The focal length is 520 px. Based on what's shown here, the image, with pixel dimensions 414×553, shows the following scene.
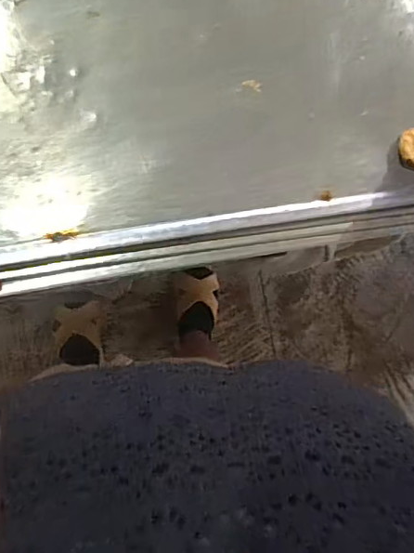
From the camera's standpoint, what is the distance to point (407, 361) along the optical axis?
142.1cm

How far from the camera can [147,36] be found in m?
0.393

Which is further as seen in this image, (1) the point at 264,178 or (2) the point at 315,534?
(1) the point at 264,178

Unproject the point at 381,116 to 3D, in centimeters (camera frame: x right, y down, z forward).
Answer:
(13.6, -12.9, 42.2)

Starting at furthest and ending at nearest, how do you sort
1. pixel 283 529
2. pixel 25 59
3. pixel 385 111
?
pixel 385 111 > pixel 25 59 > pixel 283 529

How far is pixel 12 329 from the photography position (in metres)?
1.209

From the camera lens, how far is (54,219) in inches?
15.51

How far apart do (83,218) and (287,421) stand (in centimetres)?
24.5

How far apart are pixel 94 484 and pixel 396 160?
1.134ft

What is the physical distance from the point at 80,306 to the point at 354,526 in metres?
1.070

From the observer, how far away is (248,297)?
1.326 meters

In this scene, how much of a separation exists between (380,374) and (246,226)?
1110mm

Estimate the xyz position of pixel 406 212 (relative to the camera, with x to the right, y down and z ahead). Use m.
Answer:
(0.157, -0.054, 0.432)

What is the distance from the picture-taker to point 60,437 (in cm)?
20.1

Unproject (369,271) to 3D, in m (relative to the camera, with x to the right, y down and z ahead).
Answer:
(0.402, -0.020, 1.361)

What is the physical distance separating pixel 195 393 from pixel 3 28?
31.6 centimetres

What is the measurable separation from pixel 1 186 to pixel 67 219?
0.187 feet

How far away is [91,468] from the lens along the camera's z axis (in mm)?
192

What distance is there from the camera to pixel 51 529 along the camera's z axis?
175 mm

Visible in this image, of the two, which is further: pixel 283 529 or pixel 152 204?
pixel 152 204

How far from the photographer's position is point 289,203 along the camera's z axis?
41.6 cm

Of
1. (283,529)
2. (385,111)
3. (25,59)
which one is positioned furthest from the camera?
(385,111)

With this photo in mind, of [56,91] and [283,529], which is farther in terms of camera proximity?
[56,91]
